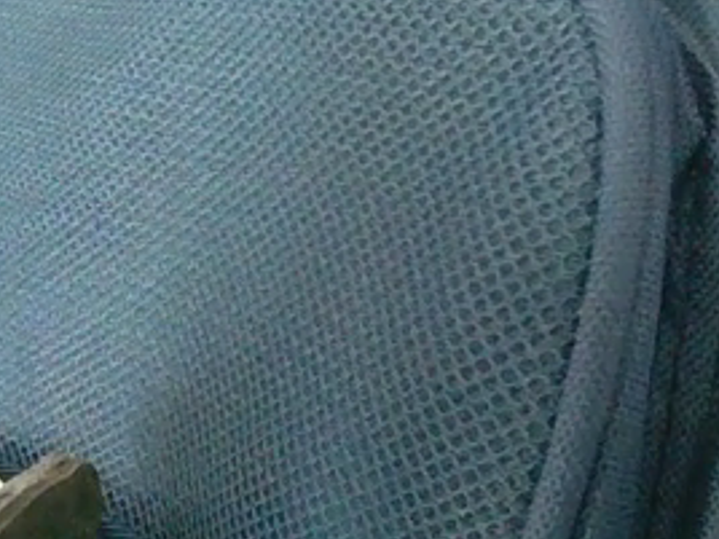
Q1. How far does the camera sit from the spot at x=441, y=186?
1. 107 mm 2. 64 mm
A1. 1. 107 mm

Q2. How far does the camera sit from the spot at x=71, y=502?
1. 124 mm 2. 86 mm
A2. 1. 124 mm

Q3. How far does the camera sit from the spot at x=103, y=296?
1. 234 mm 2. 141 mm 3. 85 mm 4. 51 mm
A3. 2. 141 mm

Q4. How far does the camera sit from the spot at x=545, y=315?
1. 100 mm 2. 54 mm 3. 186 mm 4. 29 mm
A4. 1. 100 mm

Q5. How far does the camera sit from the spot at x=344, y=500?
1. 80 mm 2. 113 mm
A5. 2. 113 mm

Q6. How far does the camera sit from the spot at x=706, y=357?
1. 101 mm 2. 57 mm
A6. 1. 101 mm

